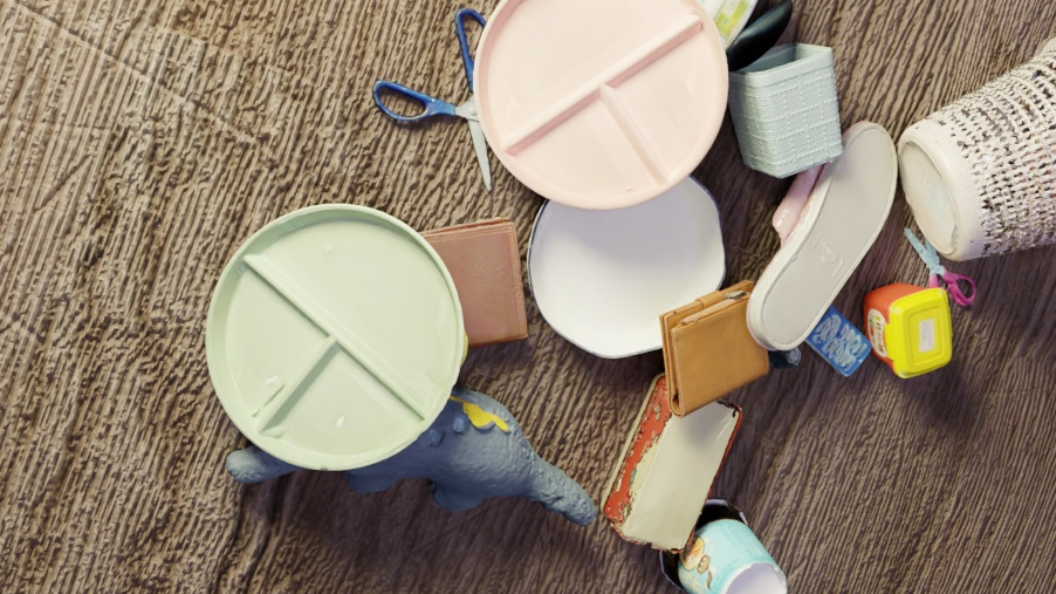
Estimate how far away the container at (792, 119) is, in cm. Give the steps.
Edge pixels: (784, 43), (783, 178)
True span ≈ 13.4 cm
Span in pixels = √((784 - 783)² + (178 - 43)²) = 135 px
Focal length ≈ 1070 px
Depth = focal length · true span / span in pixels = 1070 · 13.4 / 135 = 106.2 cm
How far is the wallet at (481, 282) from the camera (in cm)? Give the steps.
Edge pixels: (468, 222), (490, 344)
True span ≈ 11.7 cm
Span in pixels = √((490 - 468)² + (344 - 222)²) = 124 px
Depth = focal length · true span / span in pixels = 1070 · 11.7 / 124 = 101.0 cm
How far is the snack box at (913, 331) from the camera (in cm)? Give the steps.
Edge pixels: (906, 283), (906, 378)
True span ≈ 10.4 cm
Span in pixels = 378 - 283 = 95 px
Depth = focal length · true span / span in pixels = 1070 · 10.4 / 95 = 117.1 cm
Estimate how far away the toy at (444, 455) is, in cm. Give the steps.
Edge pixels: (226, 462), (594, 502)
True span ≈ 34.6 cm
Span in pixels = √((594 - 226)² + (502 - 462)²) = 370 px
Depth = focal length · true span / span in pixels = 1070 · 34.6 / 370 = 100.1 cm
